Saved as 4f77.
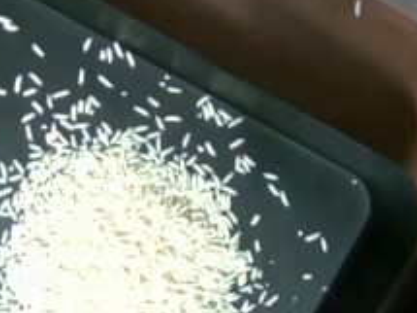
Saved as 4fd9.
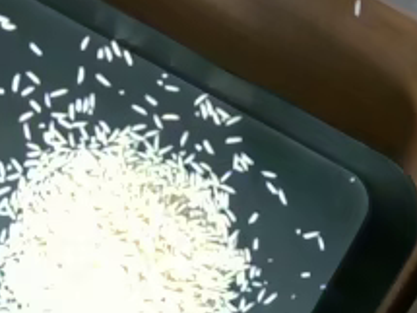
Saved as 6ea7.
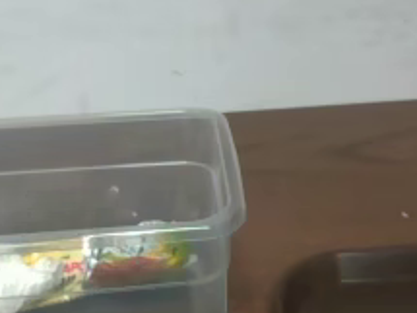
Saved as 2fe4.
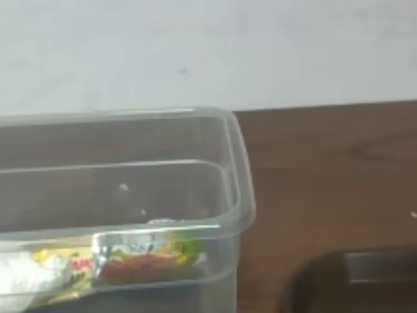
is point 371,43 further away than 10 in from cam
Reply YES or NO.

YES

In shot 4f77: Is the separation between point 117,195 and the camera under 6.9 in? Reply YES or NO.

NO

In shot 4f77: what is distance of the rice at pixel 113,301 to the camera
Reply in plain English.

Depth: 10.3 in.

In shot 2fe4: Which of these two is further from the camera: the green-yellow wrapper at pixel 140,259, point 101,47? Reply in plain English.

point 101,47

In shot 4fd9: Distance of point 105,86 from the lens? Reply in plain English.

Roughly 10.2 in.

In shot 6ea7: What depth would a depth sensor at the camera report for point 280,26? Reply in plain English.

The camera is 23.6 in from point 280,26.

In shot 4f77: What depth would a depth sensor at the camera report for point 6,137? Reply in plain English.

The camera is 10.3 in from point 6,137.

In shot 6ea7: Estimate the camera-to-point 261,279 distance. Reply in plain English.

The camera is 15.4 in from point 261,279.

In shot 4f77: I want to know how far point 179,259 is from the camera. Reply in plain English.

It's about 10.3 in away.

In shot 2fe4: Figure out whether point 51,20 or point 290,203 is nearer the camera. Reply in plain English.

Point 290,203 is closest.

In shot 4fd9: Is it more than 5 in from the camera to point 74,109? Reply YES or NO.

YES

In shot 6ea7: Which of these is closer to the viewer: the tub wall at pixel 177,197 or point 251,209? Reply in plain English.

It's the tub wall at pixel 177,197.

